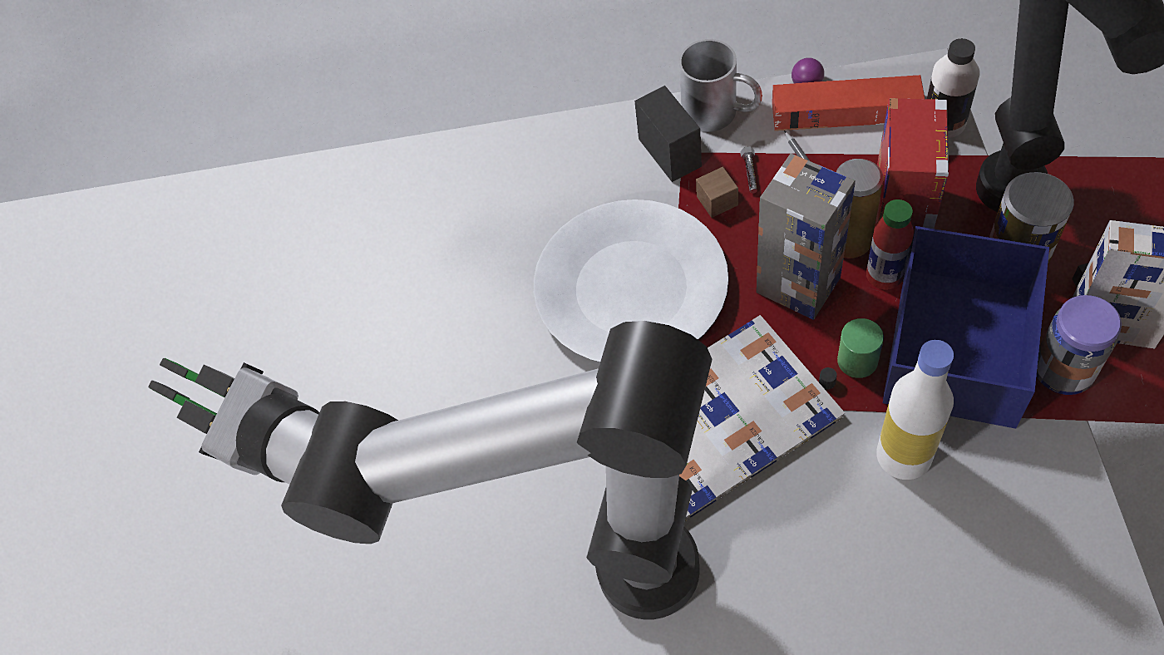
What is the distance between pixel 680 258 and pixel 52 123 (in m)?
1.991

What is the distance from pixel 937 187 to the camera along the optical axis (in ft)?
4.219

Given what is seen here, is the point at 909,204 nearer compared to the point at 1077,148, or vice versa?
the point at 909,204

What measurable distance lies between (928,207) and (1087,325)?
0.220 meters

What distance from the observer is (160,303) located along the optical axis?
148.8 centimetres

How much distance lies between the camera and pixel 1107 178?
1.425m

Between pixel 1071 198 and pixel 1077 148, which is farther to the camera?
pixel 1077 148

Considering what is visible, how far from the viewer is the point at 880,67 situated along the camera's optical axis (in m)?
1.552

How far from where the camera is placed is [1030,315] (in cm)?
130.5

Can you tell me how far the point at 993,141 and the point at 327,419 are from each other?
192.5 centimetres

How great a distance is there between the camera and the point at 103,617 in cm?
128.4

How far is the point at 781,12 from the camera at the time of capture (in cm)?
271.5

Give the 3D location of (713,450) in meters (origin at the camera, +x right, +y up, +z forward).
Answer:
(0.146, -0.136, 1.291)

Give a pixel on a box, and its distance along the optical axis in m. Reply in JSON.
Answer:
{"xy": [914, 157], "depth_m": 1.276}

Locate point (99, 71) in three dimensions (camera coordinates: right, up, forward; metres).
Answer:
(-1.188, 0.629, 2.863)

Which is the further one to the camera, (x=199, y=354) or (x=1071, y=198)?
(x=199, y=354)

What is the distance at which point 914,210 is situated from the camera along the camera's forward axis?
1.328 m

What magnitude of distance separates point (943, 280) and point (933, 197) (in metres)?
0.121
